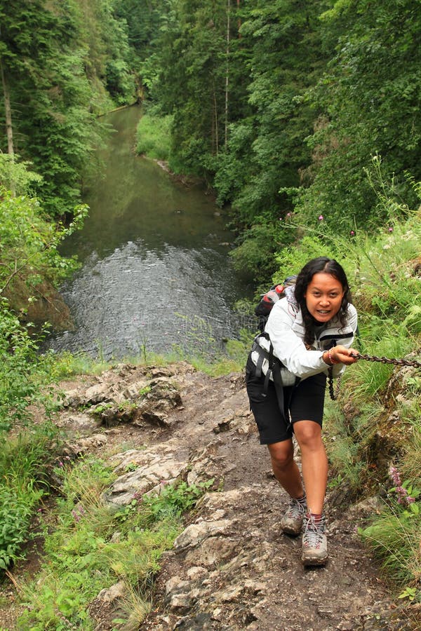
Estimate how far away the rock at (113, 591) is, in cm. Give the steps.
Edge pixels: (98, 599), (125, 585)
True size ≈ 20.7 cm
Apparent size = √((125 − 98)² + (599 − 585)²) = 30 px
Focal length ≈ 450 px
Depth = focal length × true size ÷ apparent size = 450 × 20.7 ÷ 30 = 310.5 cm
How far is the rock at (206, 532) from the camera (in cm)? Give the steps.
Edge pixels: (173, 545), (232, 521)
True size ≈ 43.2 cm
Apparent size = √((232 − 173)² + (545 − 521)²) = 64 px
Depth = focal length × true size ÷ apparent size = 450 × 43.2 ÷ 64 = 303.8 cm
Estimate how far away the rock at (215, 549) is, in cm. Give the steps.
Edge pixels: (186, 563), (236, 540)
True size ≈ 34.7 cm
Apparent size = √((236 − 186)² + (563 − 540)²) = 55 px
Depth = focal length × true size ÷ apparent size = 450 × 34.7 ÷ 55 = 283.9 cm
